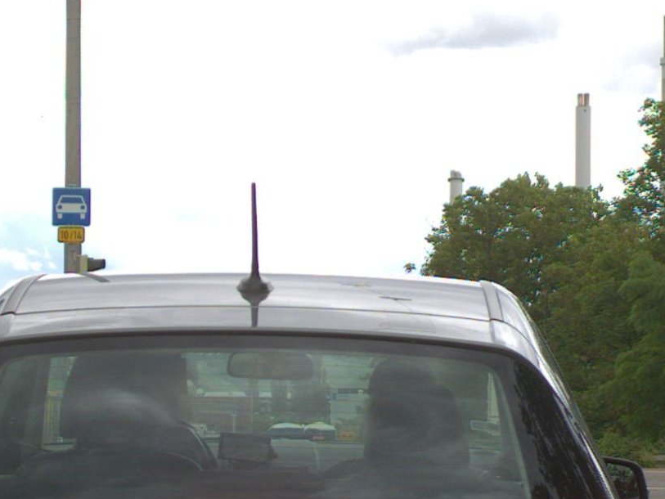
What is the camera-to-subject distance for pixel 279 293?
584 centimetres

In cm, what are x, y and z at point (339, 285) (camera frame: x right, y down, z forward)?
(1, 8, 611)

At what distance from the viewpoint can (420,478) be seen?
6.10 metres

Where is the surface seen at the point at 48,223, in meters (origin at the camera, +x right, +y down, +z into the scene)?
(-4.40, -0.39, 43.65)

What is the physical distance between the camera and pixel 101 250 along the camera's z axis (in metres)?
46.2

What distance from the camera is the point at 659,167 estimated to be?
248 ft

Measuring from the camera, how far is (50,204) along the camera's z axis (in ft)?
143

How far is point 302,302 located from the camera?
572cm

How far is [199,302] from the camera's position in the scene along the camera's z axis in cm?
572

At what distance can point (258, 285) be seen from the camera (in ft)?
19.9

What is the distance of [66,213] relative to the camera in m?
43.6
